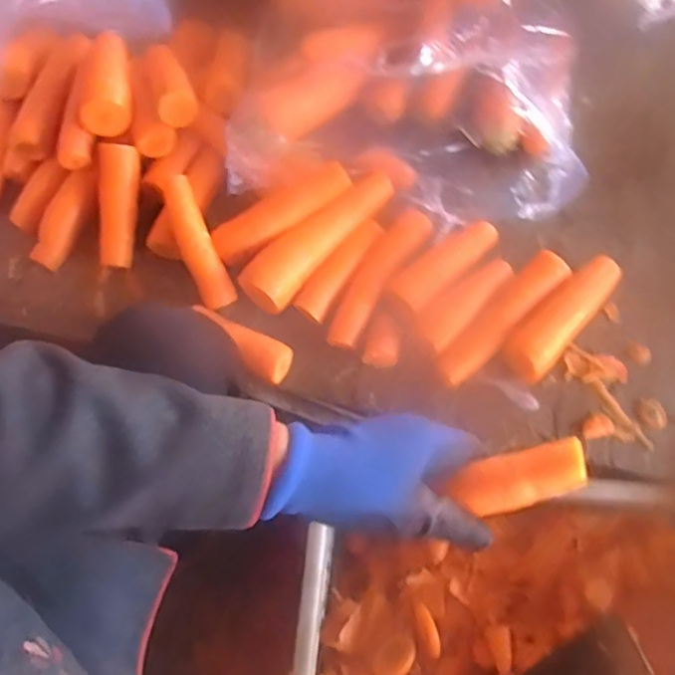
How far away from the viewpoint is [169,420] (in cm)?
33.8

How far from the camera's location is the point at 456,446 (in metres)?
0.378

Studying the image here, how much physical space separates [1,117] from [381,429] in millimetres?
556

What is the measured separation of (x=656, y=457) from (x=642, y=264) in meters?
0.197

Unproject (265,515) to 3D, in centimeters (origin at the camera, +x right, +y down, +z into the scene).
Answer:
(-4.1, 10.2, 35.1)

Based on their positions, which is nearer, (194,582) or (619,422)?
(619,422)

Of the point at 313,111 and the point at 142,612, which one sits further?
the point at 313,111

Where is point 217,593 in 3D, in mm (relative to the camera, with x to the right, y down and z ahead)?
(-154, 328, 783)

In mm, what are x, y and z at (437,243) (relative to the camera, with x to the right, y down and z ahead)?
(99, -93, 605)

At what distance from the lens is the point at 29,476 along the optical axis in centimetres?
31.7

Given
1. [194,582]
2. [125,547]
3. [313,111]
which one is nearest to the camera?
[125,547]

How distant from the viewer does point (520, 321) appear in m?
0.567

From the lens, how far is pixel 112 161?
2.030 feet

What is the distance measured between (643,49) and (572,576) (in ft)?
1.936

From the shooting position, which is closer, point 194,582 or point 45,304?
point 45,304

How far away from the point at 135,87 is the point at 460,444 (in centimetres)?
49.0

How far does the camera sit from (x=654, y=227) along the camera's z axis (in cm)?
63.1

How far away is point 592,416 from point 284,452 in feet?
1.111

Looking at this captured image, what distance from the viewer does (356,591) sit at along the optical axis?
2.018ft

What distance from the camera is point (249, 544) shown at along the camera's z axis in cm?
81.0

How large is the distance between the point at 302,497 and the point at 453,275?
12.67 inches

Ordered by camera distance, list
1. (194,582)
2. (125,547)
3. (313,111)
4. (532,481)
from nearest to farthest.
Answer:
(532,481) < (125,547) < (313,111) < (194,582)

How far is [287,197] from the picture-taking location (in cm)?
60.0
